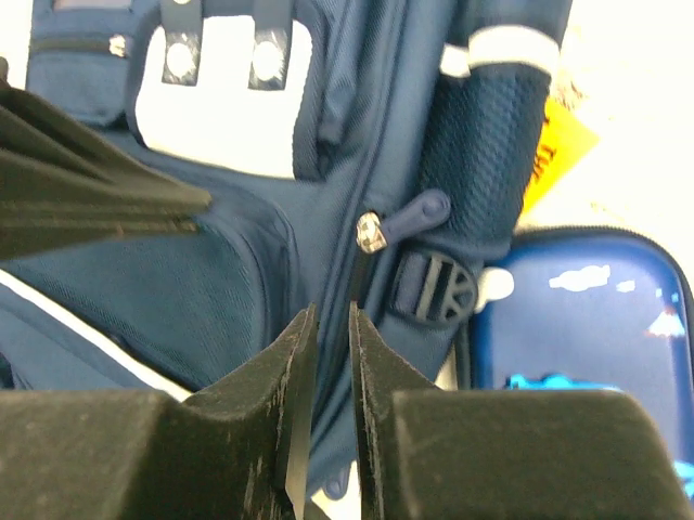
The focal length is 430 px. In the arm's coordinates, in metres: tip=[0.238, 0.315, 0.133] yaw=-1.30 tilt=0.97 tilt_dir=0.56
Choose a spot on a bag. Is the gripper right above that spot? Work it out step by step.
Bag: pixel (360, 159)
Where the gripper would land: (376, 309)
Error right in the picture: about 0.001 m
Error up in the picture: about 0.063 m
Picture right, in the arm's axes = (cos(yaw), sin(yaw)) = (cos(-1.30), sin(-1.30)) = (0.267, -0.964)
Picture up, in the arm's axes = (-sin(yaw), cos(yaw)) = (0.964, 0.267)
Move = error right * picture right + error up * picture up = 0.001 * (0.267, -0.964) + 0.063 * (0.964, 0.267) = (0.061, 0.016) m
New position = tip + move = (0.238, 0.315) + (0.061, 0.016) = (0.299, 0.331) m
Length of the move = sqrt(0.061^2 + 0.016^2) = 0.063 m
Lined up (within 0.02 m)? 0.063 >= 0.02, so no
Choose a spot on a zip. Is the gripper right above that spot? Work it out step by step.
Zip: pixel (116, 46)
Where the gripper would land: (376, 309)
Error right in the picture: about -0.146 m
Error up in the picture: about 0.147 m
Picture right, in the arm's axes = (cos(yaw), sin(yaw)) = (cos(-1.30), sin(-1.30)) = (0.267, -0.964)
Picture up, in the arm's axes = (-sin(yaw), cos(yaw)) = (0.964, 0.267)
Move = error right * picture right + error up * picture up = -0.146 * (0.267, -0.964) + 0.147 * (0.964, 0.267) = (0.103, 0.180) m
New position = tip + move = (0.238, 0.315) + (0.103, 0.180) = (0.341, 0.495) m
Length of the move = sqrt(0.103^2 + 0.180^2) = 0.207 m
Lined up (within 0.02 m)? 0.207 >= 0.02, so no
